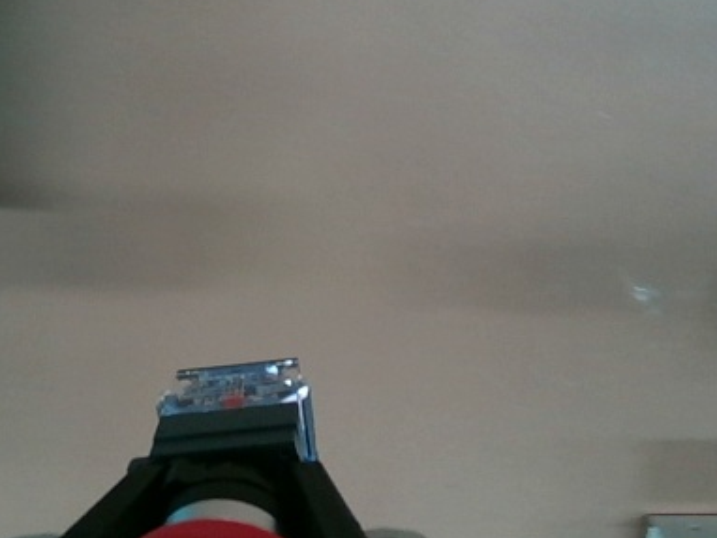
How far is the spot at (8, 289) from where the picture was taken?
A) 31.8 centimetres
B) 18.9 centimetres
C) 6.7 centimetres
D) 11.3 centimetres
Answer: A) 31.8 centimetres
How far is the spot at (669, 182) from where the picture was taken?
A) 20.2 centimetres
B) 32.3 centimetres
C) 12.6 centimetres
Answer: B) 32.3 centimetres
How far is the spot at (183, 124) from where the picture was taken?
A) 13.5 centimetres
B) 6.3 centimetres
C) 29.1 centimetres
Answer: C) 29.1 centimetres
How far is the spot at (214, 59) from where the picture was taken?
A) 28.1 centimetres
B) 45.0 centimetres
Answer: A) 28.1 centimetres
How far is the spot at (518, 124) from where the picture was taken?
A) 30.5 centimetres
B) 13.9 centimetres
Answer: A) 30.5 centimetres
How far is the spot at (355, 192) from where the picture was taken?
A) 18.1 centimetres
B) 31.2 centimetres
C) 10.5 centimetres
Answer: B) 31.2 centimetres
